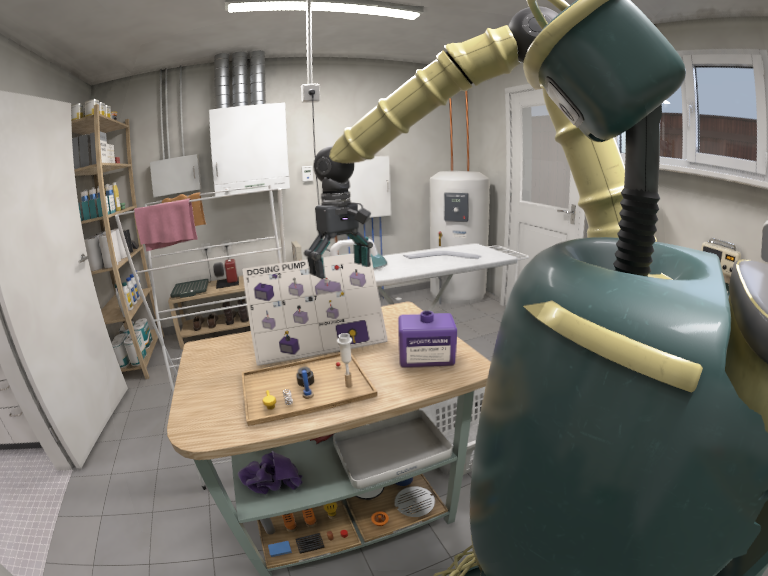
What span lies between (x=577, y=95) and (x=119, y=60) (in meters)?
3.005

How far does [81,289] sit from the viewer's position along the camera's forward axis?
1.678 meters

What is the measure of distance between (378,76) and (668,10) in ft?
8.337

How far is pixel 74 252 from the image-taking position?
1616 millimetres

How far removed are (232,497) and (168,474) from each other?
0.414m

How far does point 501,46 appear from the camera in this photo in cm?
47.6

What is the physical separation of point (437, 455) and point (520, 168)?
256.0 centimetres

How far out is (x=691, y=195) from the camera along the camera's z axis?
1551 millimetres

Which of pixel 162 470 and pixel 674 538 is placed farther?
pixel 162 470

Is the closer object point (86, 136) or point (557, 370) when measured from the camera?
point (557, 370)

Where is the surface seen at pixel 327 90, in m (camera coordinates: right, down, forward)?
(-0.509, -1.780, 2.882)

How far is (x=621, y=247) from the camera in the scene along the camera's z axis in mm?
312

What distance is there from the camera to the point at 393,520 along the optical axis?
118.9cm

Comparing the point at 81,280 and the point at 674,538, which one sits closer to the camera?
the point at 674,538

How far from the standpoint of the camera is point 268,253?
3.151m

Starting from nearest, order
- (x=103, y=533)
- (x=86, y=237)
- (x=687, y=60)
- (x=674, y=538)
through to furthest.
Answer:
1. (x=674, y=538)
2. (x=103, y=533)
3. (x=687, y=60)
4. (x=86, y=237)

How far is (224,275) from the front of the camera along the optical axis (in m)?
3.047

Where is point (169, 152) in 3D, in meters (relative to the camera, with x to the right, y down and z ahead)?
(-1.799, -1.136, 2.499)

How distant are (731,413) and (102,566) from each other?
1.925 metres

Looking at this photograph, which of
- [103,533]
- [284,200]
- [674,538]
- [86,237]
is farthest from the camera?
[284,200]

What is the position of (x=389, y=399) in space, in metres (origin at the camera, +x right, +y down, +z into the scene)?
(0.014, 0.277, 0.864)

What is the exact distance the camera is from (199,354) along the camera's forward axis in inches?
42.57

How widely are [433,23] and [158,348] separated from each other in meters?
3.420
